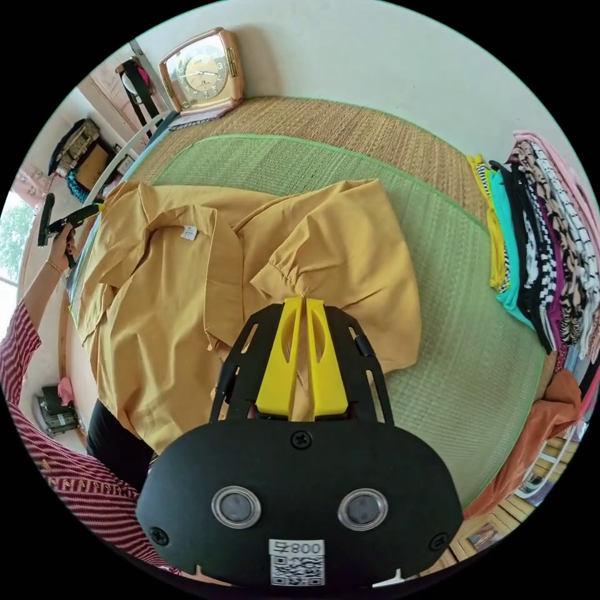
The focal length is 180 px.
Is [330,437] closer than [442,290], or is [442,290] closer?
[330,437]

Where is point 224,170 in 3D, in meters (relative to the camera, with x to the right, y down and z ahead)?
(-0.177, -0.307, 0.309)

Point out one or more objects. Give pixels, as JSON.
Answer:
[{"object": "gathered sleeve cuff", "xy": [294, 275]}, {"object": "striped sleeve", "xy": [14, 359]}]

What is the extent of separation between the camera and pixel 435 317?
238 mm

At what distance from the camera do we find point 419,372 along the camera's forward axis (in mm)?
231

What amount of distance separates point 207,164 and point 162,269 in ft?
0.958

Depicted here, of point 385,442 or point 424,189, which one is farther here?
point 424,189

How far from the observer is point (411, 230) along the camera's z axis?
10.05 inches

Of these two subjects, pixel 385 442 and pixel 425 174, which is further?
pixel 425 174

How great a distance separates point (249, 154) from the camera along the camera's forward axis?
12.27 inches

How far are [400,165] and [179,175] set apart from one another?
546mm

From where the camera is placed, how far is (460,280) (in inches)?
9.34

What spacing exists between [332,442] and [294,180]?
1.225 ft

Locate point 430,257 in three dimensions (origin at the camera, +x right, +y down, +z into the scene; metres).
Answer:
(0.219, -0.082, 0.248)

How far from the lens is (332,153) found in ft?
0.963

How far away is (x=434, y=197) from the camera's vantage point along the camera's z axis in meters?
0.258

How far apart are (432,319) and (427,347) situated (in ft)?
0.147

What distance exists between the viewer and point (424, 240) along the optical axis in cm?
25.1
